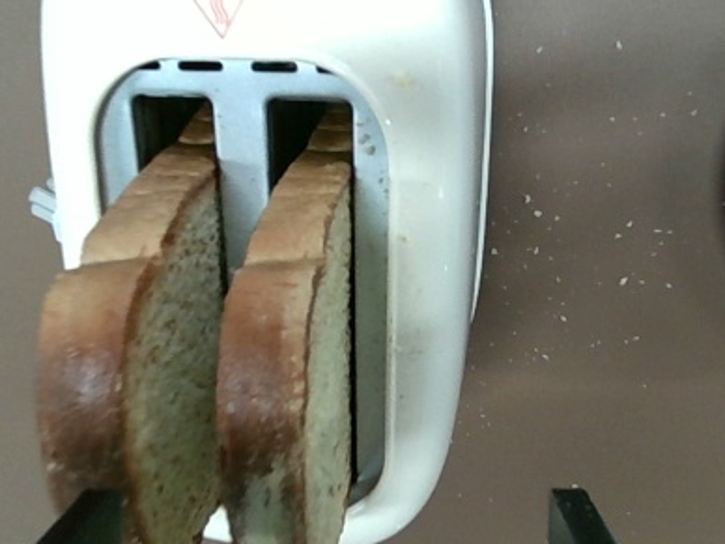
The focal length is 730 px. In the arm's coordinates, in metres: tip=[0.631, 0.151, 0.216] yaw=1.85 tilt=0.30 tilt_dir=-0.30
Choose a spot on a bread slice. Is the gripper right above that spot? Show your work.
Bread slice: at (284, 417)
Spot straight below the gripper: (383, 367)
Error right in the picture: about -0.008 m
Error up in the picture: about 0.027 m (measured parallel to the ground, though from here the point appears below the landing spot)
Picture right, in the arm's axes = (cos(yaw), sin(yaw)) = (cos(1.85), sin(1.85)) = (-0.276, 0.961)
Picture up, in the arm's axes = (-sin(yaw), cos(yaw)) = (-0.961, -0.276)
Move = error right * picture right + error up * picture up = -0.008 * (-0.276, 0.961) + 0.027 * (-0.961, -0.276) = (-0.024, -0.015) m
Target = tip + move = (0.631, 0.151) + (-0.024, -0.015) = (0.607, 0.136) m
Length of the move = sqrt((-0.024)^2 + (-0.015)^2) = 0.028 m
Lined up (within 0.02 m)? 0.028 >= 0.02, so no
